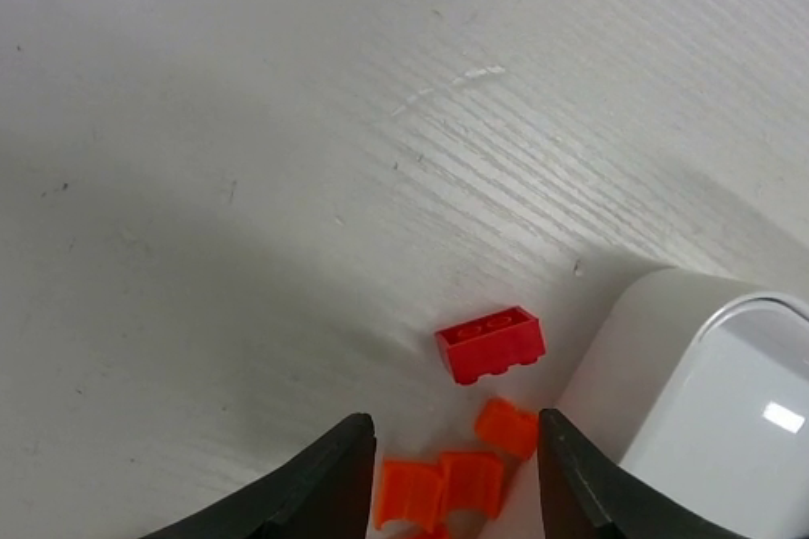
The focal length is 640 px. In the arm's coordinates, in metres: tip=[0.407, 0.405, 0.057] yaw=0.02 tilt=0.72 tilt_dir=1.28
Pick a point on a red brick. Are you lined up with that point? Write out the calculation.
Red brick: pixel (491, 343)
Where the gripper would land if lowered straight down: (437, 400)
Gap right in the image: about 0.012 m
Gap up in the image: about 0.017 m
Image right, in the arm's axes = (cos(yaw), sin(yaw)) = (cos(0.02), sin(0.02)) = (1.000, 0.020)
Image up, in the arm's axes = (-sin(yaw), cos(yaw)) = (-0.020, 1.000)
Move = gap right * image right + gap up * image up = 0.012 * (1.000, 0.020) + 0.017 * (-0.020, 1.000) = (0.012, 0.017) m
Goal = tip + move = (0.407, 0.405) + (0.012, 0.017) = (0.419, 0.422) m
Distance to move = sqrt(0.012^2 + 0.017^2) = 0.021 m
Lined up (within 0.02 m)? 0.021 >= 0.02, so no
